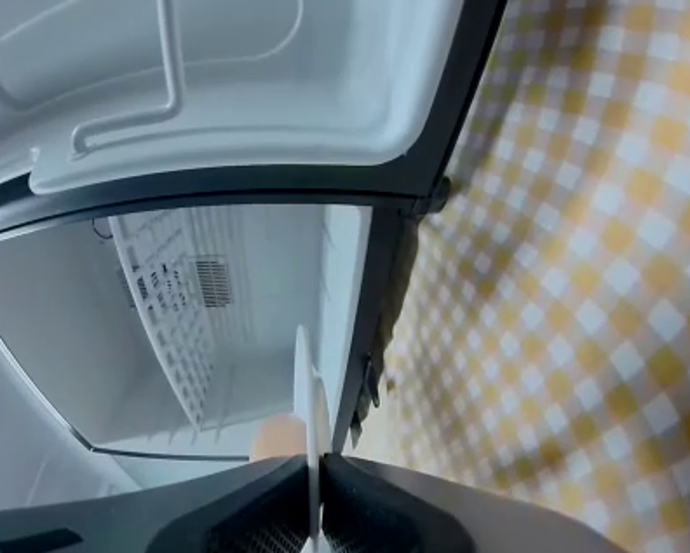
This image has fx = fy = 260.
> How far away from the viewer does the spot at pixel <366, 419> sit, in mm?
321 mm
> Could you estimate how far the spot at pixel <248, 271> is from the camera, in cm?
41.3 cm
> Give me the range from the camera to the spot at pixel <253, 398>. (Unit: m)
0.412 m
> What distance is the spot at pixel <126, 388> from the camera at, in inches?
14.5 in
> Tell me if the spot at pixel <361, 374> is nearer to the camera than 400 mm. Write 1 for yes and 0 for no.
1
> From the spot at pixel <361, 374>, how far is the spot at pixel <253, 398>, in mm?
248 mm
